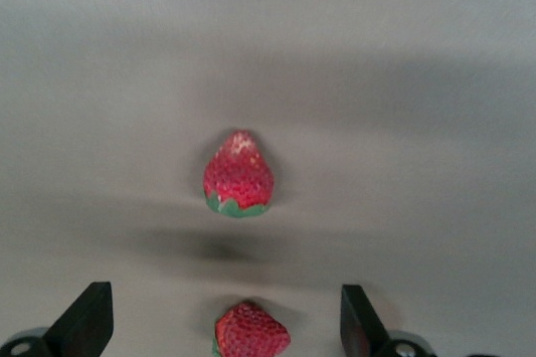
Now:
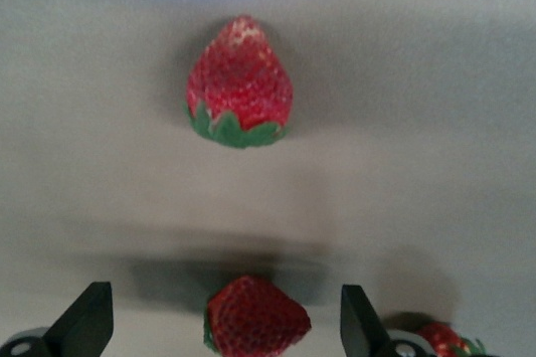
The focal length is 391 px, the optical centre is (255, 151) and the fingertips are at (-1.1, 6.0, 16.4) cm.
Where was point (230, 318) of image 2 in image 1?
[231, 336]
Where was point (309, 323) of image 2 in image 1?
[289, 339]
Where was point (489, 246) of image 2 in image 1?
[421, 280]
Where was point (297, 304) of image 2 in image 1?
[281, 325]
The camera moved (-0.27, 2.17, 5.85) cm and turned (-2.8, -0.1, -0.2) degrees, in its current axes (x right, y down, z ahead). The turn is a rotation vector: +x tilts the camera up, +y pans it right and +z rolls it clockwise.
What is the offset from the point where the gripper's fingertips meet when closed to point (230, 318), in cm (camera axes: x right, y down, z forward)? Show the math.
In image 1: (231, 336)
Lens distortion: small
Corrected for the turn = (231, 336) rotated by (2.8, 0.1, 0.2) degrees = (232, 313)
Parallax in y = 313 - 318 = -5 px, too small to triangulate
Depth ≈ 13.8 cm
Right of the camera = (x - centre x) × depth / focal length = (230 - 255) × 13.8 / 391 = -0.9 cm
Down from the camera = (y - centre y) × depth / focal length = (318 - 151) × 13.8 / 391 = 5.9 cm
Offset = (right, down, depth) - fingertips = (-0.9, 5.9, 13.8) - (-1.1, 6.0, 16.4) = (0.2, -0.1, -2.6) cm
Would closing now pinch that exact spot? maybe
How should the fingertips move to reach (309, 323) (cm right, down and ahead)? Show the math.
In image 1: (289, 339)
Lens distortion: small
Corrected for the turn = (289, 339) rotated by (2.8, 0.1, 0.2) degrees = (288, 316)
Parallax in x = 288 - 309 = -21 px
Pixels from centre = 288 - 255 = 33 px
Depth = (focal length × move right - pixels from centre × move ahead) / parallax = (391 × (-0.27) - 33 × 5.85) / (-21) = (-105.57 - 193.05) / (-21) = -298.62 / (-21) = 14.2 cm
Right of the camera = (x - centre x) × depth / focal length = (309 - 255) × 14.2 / 391 = 2.0 cm
Down from the camera = (y - centre y) × depth / focal length = (323 - 151) × 14.2 / 391 = 6.2 cm
Offset = (right, down, depth) - fingertips = (2.0, 6.2, 14.2) - (-1.1, 6.0, 16.4) = (3.1, 0.2, -2.2) cm
Would closing now pinch that exact spot? maybe
